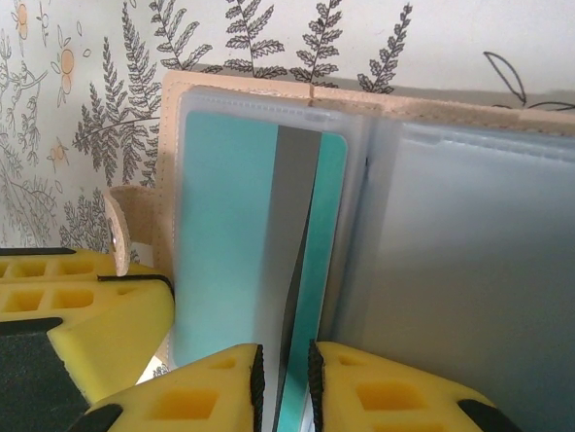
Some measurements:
how much farther is pixel (40, 102) compared to pixel (375, 217)
=> The additional distance from the camera to pixel (40, 102), beyond pixel (375, 217), is 12 cm.
Please tell me the depth of the teal card at (223, 226) as seen from the camera.
=> The teal card at (223, 226) has a depth from the camera of 11 cm.
Pixel (404, 160) further away than pixel (86, 141)?
=> no
Give the depth of pixel (96, 32) relative to the camera.
=> The depth of pixel (96, 32) is 15 cm.
Pixel (218, 399) from the teal card at (223, 226), distance?
=> The 3D distance between pixel (218, 399) and the teal card at (223, 226) comes to 5 cm.
I need the actual distance from pixel (86, 141) to pixel (40, 102), not the on-screen one.
=> The actual distance between pixel (86, 141) and pixel (40, 102) is close to 5 cm.
